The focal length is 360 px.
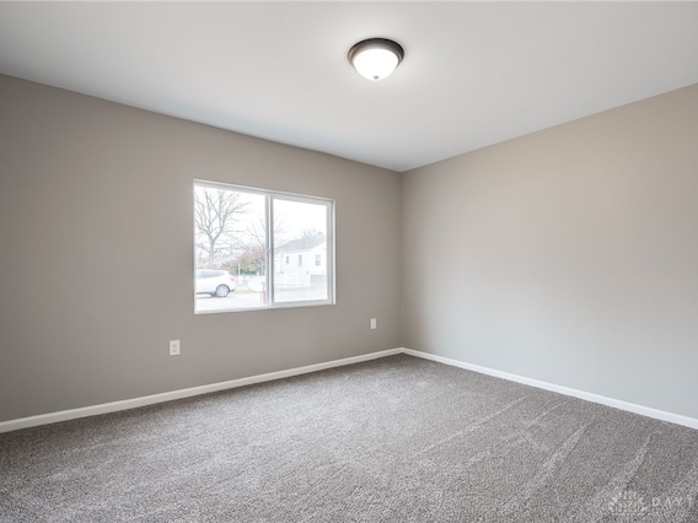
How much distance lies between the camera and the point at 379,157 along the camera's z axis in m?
4.30

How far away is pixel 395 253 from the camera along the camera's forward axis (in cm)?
481

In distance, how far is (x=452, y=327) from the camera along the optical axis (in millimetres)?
4210

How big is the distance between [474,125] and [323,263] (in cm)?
214

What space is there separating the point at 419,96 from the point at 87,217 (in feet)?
8.86

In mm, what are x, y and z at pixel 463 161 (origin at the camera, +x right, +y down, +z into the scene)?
(1308, -1138, 4107)

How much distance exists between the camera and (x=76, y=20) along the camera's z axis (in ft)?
6.43

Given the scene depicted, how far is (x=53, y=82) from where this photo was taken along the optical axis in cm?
261

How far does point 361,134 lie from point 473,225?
1579 mm

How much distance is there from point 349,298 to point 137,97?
2833mm

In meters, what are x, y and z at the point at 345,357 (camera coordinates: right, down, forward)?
(-0.03, 1.14, 4.29)

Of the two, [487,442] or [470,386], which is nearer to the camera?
[487,442]

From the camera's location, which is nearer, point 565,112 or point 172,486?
point 172,486

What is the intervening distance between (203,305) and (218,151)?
1438 mm

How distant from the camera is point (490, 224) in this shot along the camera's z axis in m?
3.85

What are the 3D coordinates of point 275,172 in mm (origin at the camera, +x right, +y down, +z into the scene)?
(-755, -924, 3768)

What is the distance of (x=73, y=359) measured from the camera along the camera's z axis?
8.91 feet

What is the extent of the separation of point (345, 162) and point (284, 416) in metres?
2.88

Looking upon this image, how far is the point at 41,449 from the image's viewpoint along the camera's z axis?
2.26 m

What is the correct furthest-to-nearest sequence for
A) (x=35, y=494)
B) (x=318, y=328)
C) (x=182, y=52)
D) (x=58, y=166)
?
1. (x=318, y=328)
2. (x=58, y=166)
3. (x=182, y=52)
4. (x=35, y=494)

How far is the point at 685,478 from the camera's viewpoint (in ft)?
6.32

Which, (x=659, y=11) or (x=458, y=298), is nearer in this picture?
(x=659, y=11)

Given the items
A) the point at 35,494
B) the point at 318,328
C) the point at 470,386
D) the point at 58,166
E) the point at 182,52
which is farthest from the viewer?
the point at 318,328
